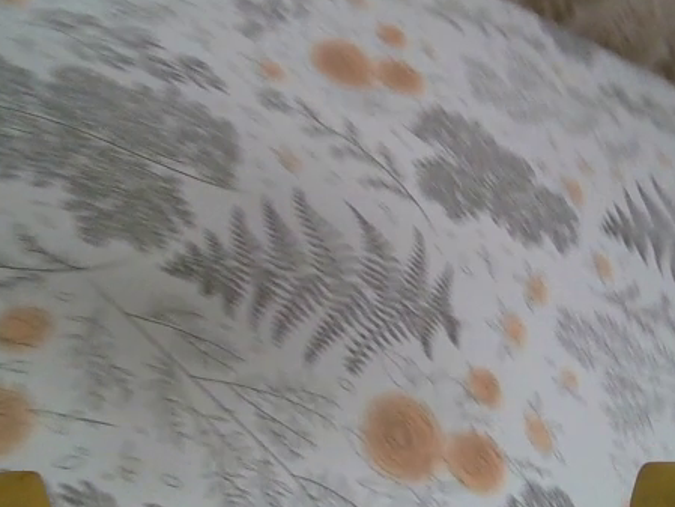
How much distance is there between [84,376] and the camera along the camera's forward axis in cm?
23.8

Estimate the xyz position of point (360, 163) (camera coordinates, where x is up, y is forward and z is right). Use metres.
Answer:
(0.053, 0.349, 0.013)

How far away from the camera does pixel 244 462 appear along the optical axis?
244 mm

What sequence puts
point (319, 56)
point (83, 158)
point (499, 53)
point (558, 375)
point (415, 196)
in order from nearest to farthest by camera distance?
point (83, 158)
point (558, 375)
point (415, 196)
point (319, 56)
point (499, 53)

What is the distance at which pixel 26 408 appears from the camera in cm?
22.5

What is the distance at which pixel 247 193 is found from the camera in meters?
0.310

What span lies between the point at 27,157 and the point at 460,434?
0.248 meters

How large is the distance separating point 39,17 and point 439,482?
31.8cm

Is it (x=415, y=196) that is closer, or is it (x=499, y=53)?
(x=415, y=196)

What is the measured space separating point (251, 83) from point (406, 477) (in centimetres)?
23.4

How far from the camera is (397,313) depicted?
1.010 ft

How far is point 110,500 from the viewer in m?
0.220

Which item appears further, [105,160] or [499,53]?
[499,53]

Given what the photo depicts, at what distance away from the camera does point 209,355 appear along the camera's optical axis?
0.858 ft

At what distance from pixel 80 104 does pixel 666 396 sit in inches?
14.53

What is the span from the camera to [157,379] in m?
0.248

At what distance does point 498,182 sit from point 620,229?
9.7 centimetres

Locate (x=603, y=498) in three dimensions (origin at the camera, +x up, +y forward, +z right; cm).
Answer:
(-12.7, 29.8, 13.8)

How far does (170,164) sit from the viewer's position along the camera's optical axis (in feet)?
0.991

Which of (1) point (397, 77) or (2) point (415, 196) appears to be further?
(1) point (397, 77)

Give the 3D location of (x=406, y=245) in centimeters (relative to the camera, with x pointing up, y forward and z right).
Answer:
(0.4, 33.1, 3.9)

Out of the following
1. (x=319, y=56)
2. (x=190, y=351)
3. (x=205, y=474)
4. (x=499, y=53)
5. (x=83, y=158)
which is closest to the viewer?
(x=205, y=474)

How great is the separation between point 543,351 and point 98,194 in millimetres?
251
